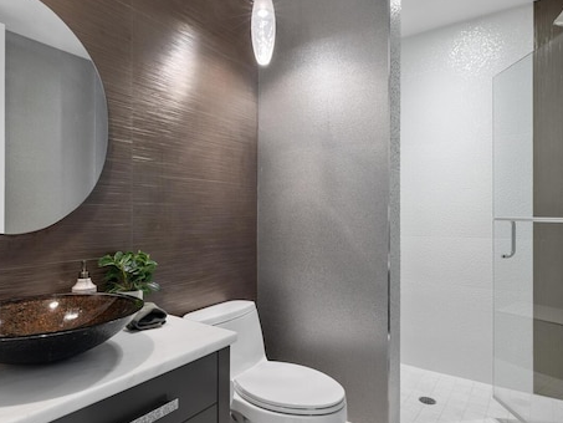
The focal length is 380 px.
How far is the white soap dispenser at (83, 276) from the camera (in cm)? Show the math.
Edges: (84, 260), (84, 293)
Physical span ≈ 10.9 cm
Span in pixels = 293 − 260 = 33 px
Distance = focal length × physical span / span in pixels = 380 × 10.9 / 33 = 125.5 cm
